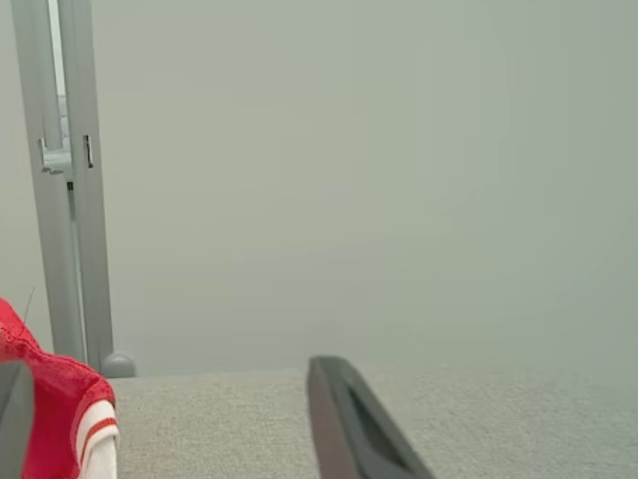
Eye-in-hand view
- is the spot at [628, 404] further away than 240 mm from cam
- Yes.
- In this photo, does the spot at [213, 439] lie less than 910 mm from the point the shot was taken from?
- Yes.
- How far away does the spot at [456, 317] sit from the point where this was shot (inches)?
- It's about 36.2 in away.
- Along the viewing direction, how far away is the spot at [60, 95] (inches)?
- Looks like 28.1 in.
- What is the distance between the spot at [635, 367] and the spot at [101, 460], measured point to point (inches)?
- The distance is about 35.5 in.
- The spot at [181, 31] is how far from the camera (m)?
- The depth is 0.735 m.
